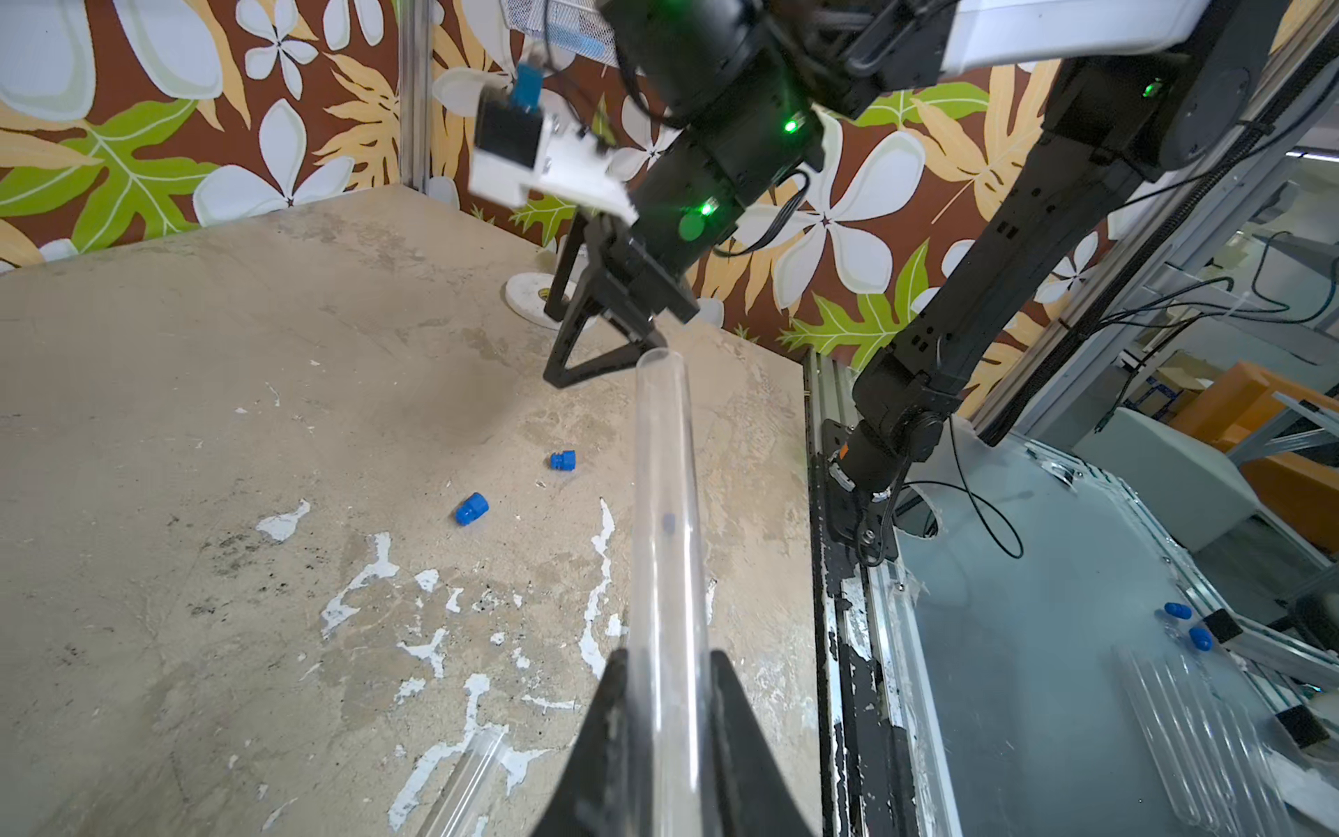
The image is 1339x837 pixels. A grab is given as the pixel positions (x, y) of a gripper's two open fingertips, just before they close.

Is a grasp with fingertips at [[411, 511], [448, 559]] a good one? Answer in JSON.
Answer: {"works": false, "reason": "misses"}

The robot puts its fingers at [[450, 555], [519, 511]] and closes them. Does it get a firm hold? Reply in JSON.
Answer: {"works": false, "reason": "misses"}

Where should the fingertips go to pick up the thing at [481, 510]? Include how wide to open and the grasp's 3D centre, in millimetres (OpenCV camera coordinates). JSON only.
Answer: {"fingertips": [[456, 500], [485, 531]], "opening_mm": 34, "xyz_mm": [-145, 71, 347]}

